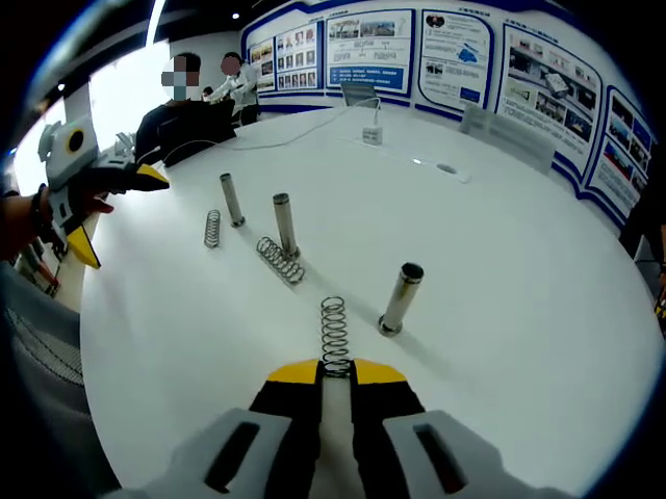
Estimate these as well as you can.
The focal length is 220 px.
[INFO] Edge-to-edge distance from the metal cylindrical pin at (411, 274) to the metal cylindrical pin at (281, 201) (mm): 86
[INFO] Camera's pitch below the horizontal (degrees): 44
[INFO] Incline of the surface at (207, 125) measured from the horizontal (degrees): 79
